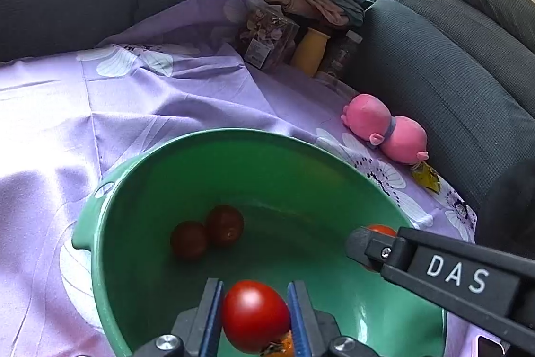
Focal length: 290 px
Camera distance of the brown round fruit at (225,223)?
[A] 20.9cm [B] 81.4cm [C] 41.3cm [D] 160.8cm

[A]

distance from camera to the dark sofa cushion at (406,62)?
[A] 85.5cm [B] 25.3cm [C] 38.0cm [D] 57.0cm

[D]

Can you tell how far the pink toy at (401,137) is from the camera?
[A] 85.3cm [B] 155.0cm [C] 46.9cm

[C]

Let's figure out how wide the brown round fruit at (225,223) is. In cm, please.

2.8cm.

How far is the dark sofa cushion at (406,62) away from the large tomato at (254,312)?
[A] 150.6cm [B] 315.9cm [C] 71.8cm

[C]

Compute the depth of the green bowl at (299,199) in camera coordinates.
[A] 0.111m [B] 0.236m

[B]

